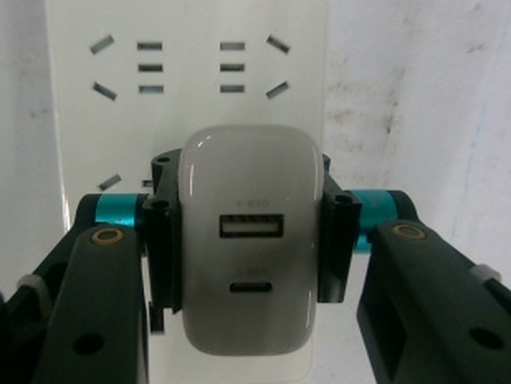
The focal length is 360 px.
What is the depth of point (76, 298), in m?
0.06
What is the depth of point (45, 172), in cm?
14.3
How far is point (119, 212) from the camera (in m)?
0.09
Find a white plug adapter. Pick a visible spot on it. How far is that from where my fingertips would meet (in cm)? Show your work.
Where the fingertips would meet: pixel (236, 219), depth ~ 11.2 cm
White plug adapter: pixel (250, 166), depth ~ 8.8 cm
Ahead = object depth - fingertip depth = 8.8 - 11.2 = -2.4 cm
Right of the fingertips ~ 0.2 cm
Down from the fingertips ~ -1.4 cm
Total distance = sqrt(ahead**2 + right**2 + down**2) = sqrt((-2.4)**2 + 0.2**2 + (-1.4)**2) = 2.8 cm
